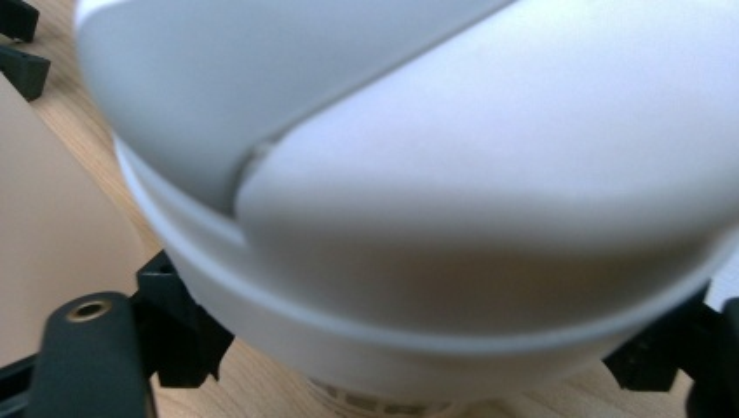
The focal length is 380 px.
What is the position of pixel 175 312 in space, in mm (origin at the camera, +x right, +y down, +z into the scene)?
(-36, 19, 70)

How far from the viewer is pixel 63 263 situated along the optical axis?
4.44 inches

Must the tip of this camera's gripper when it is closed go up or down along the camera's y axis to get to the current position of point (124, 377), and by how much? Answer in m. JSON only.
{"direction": "down", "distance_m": 0.016}

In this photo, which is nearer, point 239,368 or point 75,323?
point 75,323

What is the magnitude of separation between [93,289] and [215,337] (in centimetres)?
7.5

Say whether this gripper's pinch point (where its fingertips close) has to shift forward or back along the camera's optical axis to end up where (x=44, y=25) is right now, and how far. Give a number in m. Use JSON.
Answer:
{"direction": "forward", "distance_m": 0.148}

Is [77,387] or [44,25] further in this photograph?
[44,25]

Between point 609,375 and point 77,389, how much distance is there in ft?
0.474

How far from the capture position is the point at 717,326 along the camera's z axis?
0.068m

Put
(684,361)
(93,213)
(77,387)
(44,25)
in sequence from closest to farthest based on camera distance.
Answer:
(77,387), (684,361), (93,213), (44,25)

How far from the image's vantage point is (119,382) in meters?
0.050

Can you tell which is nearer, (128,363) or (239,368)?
(128,363)

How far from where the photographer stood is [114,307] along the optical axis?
0.064 metres

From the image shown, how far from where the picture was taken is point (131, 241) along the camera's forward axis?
0.134m

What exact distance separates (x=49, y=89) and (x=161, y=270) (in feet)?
0.729

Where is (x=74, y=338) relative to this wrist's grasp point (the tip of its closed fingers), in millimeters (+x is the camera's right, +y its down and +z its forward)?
(-54, 13, -55)

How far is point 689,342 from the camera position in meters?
0.071

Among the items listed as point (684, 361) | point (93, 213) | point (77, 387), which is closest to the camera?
point (77, 387)

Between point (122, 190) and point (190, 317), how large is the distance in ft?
0.434

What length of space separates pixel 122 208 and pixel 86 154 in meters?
0.046

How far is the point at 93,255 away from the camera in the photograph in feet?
0.399

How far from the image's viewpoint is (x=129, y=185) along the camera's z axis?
0.171 m

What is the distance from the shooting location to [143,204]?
16.8 centimetres

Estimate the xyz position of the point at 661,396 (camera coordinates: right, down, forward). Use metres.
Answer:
(0.079, 0.050, 0.101)

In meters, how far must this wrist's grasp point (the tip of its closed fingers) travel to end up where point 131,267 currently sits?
0.098

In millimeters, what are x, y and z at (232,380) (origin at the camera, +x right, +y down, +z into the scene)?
(-45, 57, 124)
